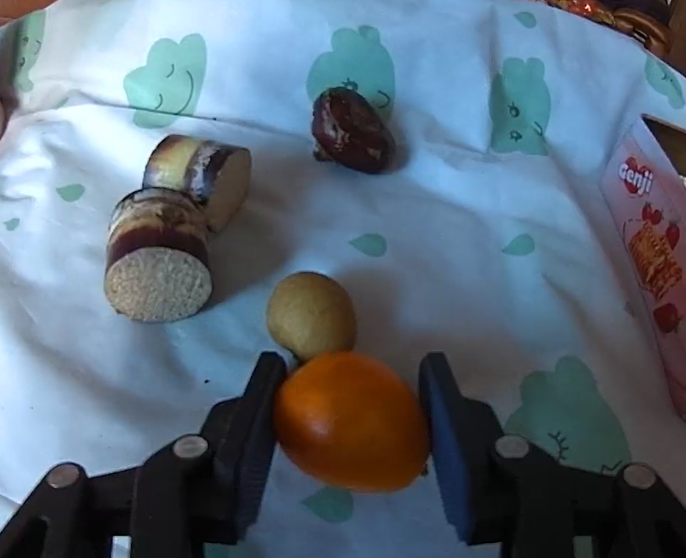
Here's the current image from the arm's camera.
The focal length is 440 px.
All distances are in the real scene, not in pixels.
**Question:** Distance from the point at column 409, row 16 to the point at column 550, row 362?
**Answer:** Somewhere around 17.8 cm.

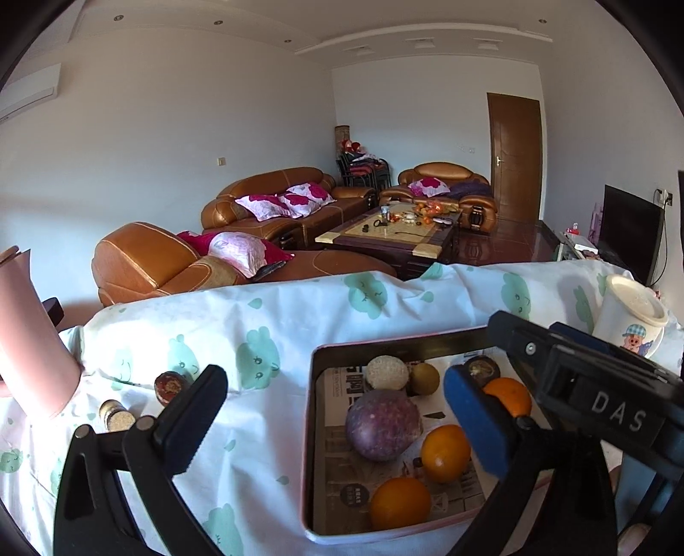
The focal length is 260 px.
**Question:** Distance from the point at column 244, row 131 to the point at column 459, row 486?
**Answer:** Somewhere around 327.3 cm.

